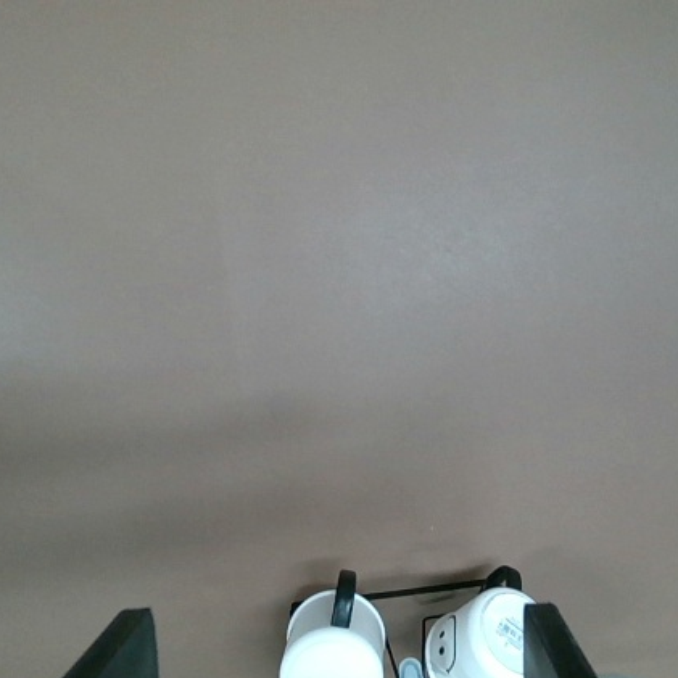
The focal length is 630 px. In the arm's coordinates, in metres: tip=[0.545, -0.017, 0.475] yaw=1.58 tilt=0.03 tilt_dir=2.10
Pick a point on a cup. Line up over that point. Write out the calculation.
Cup: pixel (330, 675)
Where the gripper would land: (355, 400)
Gap right in the image ≈ -0.024 m
Gap up in the image ≈ -0.209 m
Image right, in the arm's axes = (cos(yaw), sin(yaw)) = (cos(1.58), sin(1.58)) = (-0.009, 1.000)
Image up, in the arm's axes = (-sin(yaw), cos(yaw)) = (-1.000, -0.009)
Move = gap right × image right + gap up × image up = -0.024 × (-0.009, 1.000) + (-0.209) × (-1.000, -0.009) = (0.209, -0.022) m
Target = tip + move = (0.545, -0.017) + (0.209, -0.022) = (0.754, -0.039) m
Distance to move = √(0.209² + (-0.022)²) = 0.210 m
Lined up already (within 0.02 m)? 0.210 ≥ 0.02, so no
